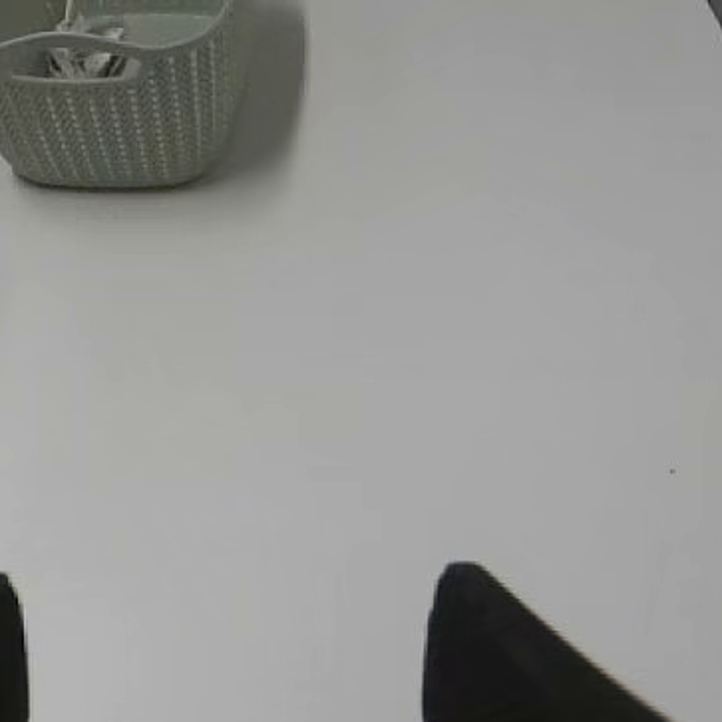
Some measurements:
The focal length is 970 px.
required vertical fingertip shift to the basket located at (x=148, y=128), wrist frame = 1.3cm up
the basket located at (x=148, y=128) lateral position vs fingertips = 3.3cm to the left
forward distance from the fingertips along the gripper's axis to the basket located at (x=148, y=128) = 41.2cm
